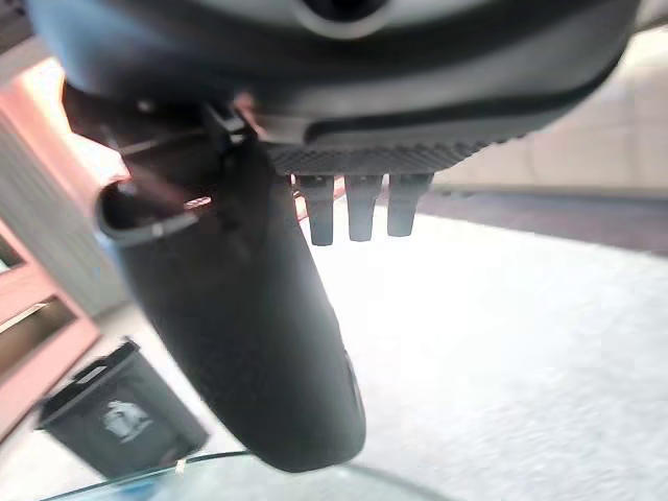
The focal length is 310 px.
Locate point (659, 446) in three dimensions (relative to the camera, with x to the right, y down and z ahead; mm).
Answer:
(368, 209, 345)

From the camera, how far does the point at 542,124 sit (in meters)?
0.054

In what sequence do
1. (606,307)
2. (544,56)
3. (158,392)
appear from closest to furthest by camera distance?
(544,56) → (606,307) → (158,392)

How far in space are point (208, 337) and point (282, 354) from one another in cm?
1.5

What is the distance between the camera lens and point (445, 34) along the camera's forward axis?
4.4 cm

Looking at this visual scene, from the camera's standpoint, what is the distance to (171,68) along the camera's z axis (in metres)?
0.047

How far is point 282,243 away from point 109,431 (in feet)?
2.731

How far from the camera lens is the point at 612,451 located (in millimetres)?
368

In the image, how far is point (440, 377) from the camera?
0.611 meters

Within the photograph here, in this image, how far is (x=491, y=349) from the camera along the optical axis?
23.67 inches

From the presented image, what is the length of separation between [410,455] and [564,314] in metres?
0.368

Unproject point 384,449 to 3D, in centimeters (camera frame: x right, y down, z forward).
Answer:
(9.0, 32.6, 54.7)

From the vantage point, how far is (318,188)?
11.5 centimetres

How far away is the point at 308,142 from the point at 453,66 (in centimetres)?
2.7

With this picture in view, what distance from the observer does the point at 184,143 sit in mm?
56

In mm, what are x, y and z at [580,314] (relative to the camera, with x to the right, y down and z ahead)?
(431, 93, 548)

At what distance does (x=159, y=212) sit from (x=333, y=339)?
0.046m

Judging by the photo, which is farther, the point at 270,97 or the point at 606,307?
the point at 606,307

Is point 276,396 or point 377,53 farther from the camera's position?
point 276,396

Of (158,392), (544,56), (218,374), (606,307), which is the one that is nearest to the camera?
(544,56)

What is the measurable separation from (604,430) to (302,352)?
51.0 cm

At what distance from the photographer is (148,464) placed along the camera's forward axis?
69.8 centimetres

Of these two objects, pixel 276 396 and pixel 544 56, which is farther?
pixel 276 396
